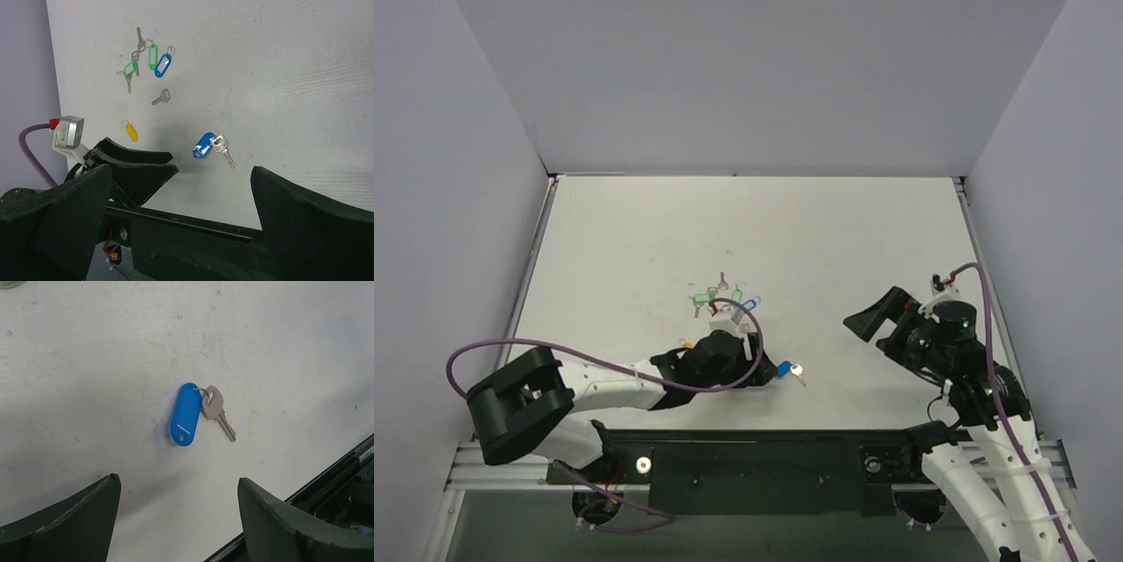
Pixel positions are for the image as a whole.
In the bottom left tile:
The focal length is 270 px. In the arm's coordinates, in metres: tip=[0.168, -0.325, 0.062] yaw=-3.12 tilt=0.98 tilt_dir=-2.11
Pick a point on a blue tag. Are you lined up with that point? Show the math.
Blue tag: pixel (185, 415)
Spot straight below the gripper: (138, 469)
Gap right in the image ≈ 0.031 m
Gap up in the image ≈ 0.037 m
Image right, in the arm's axes = (cos(yaw), sin(yaw)) = (cos(-3.12), sin(-3.12)) = (-1.000, -0.022)
Image up, in the arm's axes = (-sin(yaw), cos(yaw)) = (0.022, -1.000)
Move = gap right × image right + gap up × image up = 0.031 × (-1.000, -0.022) + 0.037 × (0.022, -1.000) = (-0.030, -0.038) m
Goal = tip + move = (0.168, -0.325) + (-0.030, -0.038) = (0.138, -0.363) m
Length of the move = √((-0.030)² + (-0.038)²) = 0.048 m
Lined up (within 0.02 m)? 0.048 ≥ 0.02, so no
